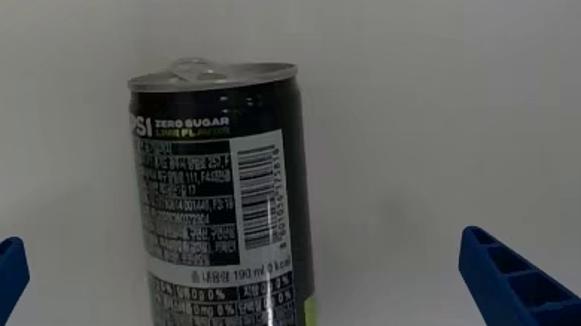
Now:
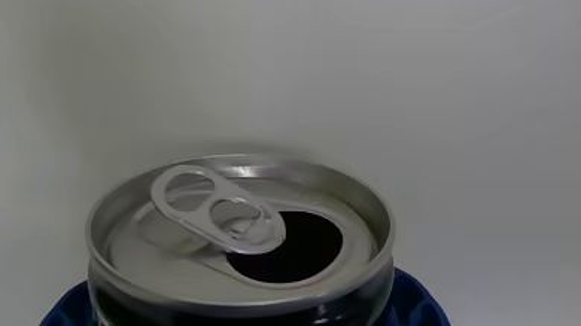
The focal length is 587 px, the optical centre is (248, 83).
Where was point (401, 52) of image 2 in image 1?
[366, 25]
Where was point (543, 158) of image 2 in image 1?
[471, 104]
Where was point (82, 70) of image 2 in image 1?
[138, 39]
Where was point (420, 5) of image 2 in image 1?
out of view
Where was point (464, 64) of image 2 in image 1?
[411, 34]
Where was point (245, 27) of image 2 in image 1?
[254, 8]
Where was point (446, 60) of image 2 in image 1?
[398, 30]
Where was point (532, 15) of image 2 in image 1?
out of view
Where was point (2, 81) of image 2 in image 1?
[81, 47]
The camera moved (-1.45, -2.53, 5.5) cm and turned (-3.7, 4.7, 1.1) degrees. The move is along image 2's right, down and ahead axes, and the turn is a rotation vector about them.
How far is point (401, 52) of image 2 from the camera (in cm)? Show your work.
In image 1: (366, 25)
Lens distortion: small
With the camera's turn undone = (366, 25) rotated by (3.7, -4.7, -1.1) degrees = (316, -14)
Shift in x = 316 - 401 = -85 px
Pixels from centre = 316 - 248 = 68 px
Depth = (focal length * move right - pixels from centre * move ahead) / shift = (587 * (-1.45) - 68 * 5.5) / (-85) = (-851.15 - 374) / (-85) = -1225.15 / (-85) = 14.4 cm
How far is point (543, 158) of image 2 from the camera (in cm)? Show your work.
In image 1: (471, 104)
Lens distortion: small
With the camera's turn undone = (471, 104) rotated by (3.7, -4.7, -1.1) degrees = (417, 62)
Shift in x = 417 - 543 = -126 px
Pixels from centre = 417 - 248 = 169 px
Depth = (focal length * move right - pixels from centre * move ahead) / shift = (587 * (-1.45) - 169 * 5.5) / (-126) = (-851.15 - 929.5) / (-126) = -1780.65 / (-126) = 14.1 cm
